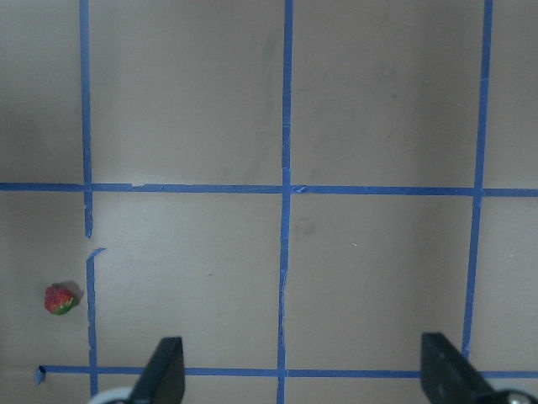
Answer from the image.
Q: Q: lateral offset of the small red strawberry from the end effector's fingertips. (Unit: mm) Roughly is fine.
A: 271mm to the left
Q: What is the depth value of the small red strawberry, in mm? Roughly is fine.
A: Around 473mm
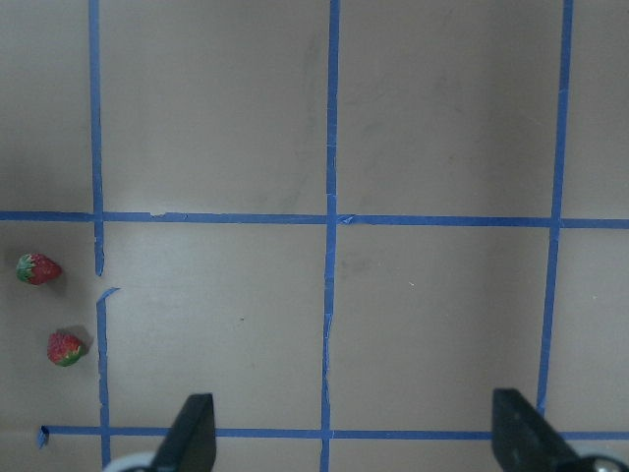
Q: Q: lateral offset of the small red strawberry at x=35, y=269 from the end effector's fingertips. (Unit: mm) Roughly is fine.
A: 296mm to the left
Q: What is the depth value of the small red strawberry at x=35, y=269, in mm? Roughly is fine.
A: Around 456mm
